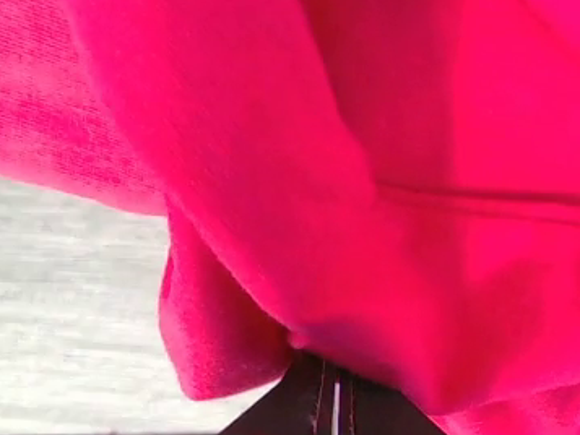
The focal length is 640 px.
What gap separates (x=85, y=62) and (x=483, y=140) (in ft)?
0.227

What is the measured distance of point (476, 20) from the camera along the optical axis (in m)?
0.105

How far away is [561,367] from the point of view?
127mm

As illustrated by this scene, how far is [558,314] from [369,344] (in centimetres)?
4.5

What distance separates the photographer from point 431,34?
10.7 cm

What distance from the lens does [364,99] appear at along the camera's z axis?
4.49 inches

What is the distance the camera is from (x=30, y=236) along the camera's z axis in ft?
0.512

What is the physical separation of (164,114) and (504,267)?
7.1 cm

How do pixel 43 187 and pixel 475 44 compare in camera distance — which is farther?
pixel 43 187

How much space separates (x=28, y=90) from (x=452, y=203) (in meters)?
0.083

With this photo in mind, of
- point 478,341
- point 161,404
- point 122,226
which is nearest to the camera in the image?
point 478,341

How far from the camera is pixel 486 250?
4.89 inches

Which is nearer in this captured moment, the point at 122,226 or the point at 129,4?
the point at 129,4

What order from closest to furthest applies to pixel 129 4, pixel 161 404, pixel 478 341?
pixel 129 4 < pixel 478 341 < pixel 161 404

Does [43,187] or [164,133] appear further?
[43,187]

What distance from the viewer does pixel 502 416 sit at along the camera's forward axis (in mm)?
141

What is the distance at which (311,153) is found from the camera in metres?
0.113

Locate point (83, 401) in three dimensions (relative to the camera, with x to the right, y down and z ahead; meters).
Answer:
(-0.061, 0.055, 0.192)

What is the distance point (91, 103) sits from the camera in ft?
0.411

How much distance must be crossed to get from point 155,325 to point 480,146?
0.094 metres

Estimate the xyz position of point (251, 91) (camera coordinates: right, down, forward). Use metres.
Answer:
(-0.006, -0.021, 0.108)

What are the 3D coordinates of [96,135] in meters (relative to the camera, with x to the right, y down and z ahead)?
(-0.037, -0.016, 0.129)
